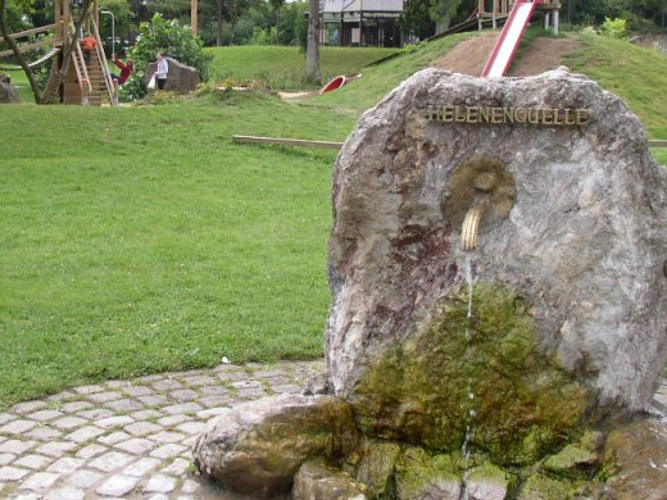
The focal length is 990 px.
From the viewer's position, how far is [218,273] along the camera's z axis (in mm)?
10666

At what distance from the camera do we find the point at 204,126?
66.9 ft

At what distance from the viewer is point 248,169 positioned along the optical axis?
16.9m

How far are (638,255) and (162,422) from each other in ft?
10.9

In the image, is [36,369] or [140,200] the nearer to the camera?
[36,369]

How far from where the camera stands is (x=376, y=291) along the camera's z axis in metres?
5.73

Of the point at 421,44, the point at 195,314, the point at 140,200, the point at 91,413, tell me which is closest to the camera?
the point at 91,413

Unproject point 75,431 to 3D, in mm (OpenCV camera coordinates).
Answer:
(-1733, 1217, 6561)

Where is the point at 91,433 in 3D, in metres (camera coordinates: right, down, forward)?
(-1.61, 1.23, 6.52)

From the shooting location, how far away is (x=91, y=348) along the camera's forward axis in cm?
818

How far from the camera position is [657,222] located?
18.1 feet

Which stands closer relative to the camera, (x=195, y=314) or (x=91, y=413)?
(x=91, y=413)

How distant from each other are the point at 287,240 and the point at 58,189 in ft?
14.7

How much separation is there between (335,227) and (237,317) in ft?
11.7

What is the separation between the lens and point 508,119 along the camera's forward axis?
5523 mm

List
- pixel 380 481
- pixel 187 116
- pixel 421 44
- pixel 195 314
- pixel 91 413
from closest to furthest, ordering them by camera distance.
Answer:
pixel 380 481, pixel 91 413, pixel 195 314, pixel 187 116, pixel 421 44

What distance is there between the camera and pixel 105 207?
13858 millimetres

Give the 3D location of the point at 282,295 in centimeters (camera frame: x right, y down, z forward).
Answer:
(-51, 46, 993)

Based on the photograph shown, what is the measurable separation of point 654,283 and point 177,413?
3.34 m

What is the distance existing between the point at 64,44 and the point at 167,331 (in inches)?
844

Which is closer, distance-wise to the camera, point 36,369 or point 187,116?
point 36,369

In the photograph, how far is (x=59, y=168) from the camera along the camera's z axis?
16217mm

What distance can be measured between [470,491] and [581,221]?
5.16ft
